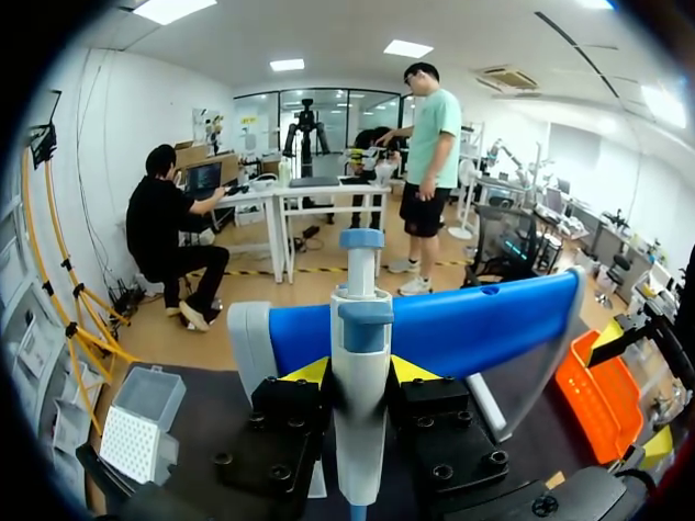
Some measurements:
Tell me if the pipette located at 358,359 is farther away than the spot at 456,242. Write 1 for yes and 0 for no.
0

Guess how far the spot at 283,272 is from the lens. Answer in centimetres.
197.0 centimetres

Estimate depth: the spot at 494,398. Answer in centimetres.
28.8 centimetres

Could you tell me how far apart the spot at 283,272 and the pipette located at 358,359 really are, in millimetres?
1974 millimetres

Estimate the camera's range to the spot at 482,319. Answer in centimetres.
12.4 centimetres

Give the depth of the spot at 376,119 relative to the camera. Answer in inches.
188.4 inches

